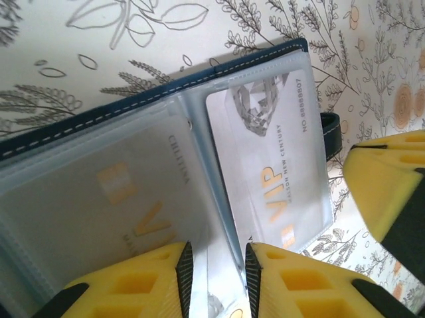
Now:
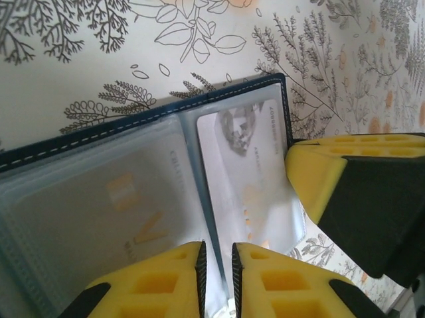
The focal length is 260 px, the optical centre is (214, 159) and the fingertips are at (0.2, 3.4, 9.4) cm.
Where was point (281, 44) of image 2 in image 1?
[261, 7]
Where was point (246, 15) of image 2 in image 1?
out of view
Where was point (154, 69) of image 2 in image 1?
[72, 63]
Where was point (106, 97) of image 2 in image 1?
[5, 108]
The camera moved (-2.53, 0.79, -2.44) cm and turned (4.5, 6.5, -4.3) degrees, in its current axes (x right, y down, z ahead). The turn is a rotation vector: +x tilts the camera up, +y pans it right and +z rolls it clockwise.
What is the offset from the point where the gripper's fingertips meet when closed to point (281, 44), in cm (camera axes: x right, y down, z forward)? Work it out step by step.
Match in image 1: (261, 7)
Lens distortion: small
Corrected for the turn = (261, 7) rotated by (-4.5, -6.5, 4.3) degrees = (240, 38)
Parallax in x = 240 - 281 = -41 px
Pixels from centre = 240 - 214 = 26 px
Depth = (focal length * move right - pixels from centre * move ahead) / parallax = (260 * (-2.53) - 26 * (-2.44)) / (-41) = (-657.8 - (-63.44)) / (-41) = -594.36 / (-41) = 14.5 cm
Right of the camera = (x - centre x) * depth / focal length = (281 - 214) * 14.5 / 260 = 3.7 cm
Down from the camera = (y - centre y) * depth / focal length = (44 - 159) * 14.5 / 260 = -6.4 cm
From the fingertips = (right, down, depth) - fingertips = (3.7, -6.4, 14.5) - (0.2, 3.4, 9.4) = (3.5, -9.8, 5.1) cm
Is that point where the fingertips would close? no
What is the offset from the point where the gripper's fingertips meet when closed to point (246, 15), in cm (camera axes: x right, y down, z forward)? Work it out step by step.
Match in image 1: out of view, so can't triangulate
Estimated depth ~ 12.5 cm
Right of the camera = (x - centre x) * depth / focal length = (246 - 214) * 12.5 / 260 = 1.5 cm
Down from the camera = (y - centre y) * depth / focal length = (15 - 159) * 12.5 / 260 = -6.9 cm
From the fingertips = (right, down, depth) - fingertips = (1.5, -6.9, 12.5) - (0.2, 3.4, 9.4) = (1.3, -10.3, 3.1) cm
Is that point where the fingertips would close? no
